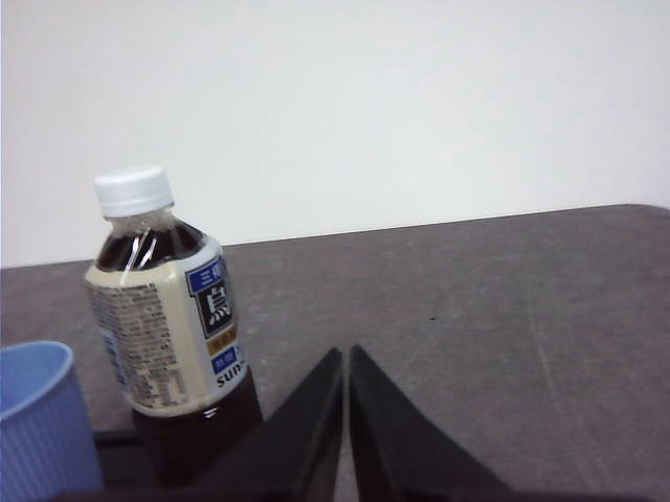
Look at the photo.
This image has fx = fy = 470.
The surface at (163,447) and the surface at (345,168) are 51.5 cm apart.
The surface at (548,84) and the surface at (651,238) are 23.7 cm apart.
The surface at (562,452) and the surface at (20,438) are 29.7 cm apart.
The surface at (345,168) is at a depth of 68.8 cm.
